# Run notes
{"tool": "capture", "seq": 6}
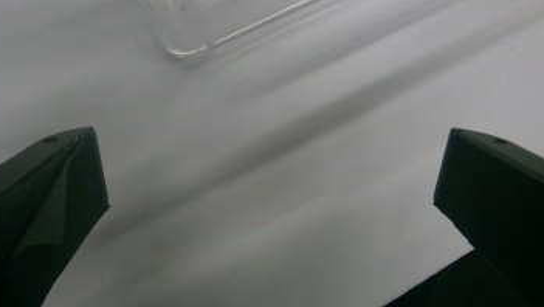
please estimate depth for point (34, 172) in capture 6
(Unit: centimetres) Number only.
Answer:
6.2
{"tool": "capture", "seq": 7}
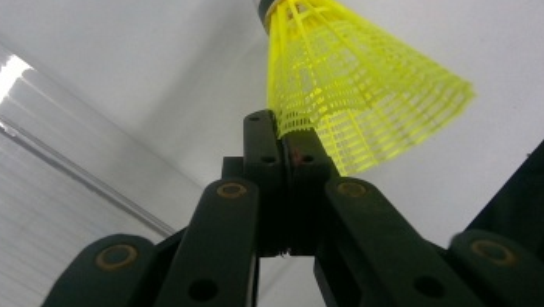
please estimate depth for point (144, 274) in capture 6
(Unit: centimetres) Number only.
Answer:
10.9
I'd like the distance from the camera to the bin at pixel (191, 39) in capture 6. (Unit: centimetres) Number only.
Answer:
11.1
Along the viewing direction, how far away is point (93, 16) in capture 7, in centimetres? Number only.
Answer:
14.6
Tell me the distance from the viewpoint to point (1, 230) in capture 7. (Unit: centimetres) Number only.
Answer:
15.3
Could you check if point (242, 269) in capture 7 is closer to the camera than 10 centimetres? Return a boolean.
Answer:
true
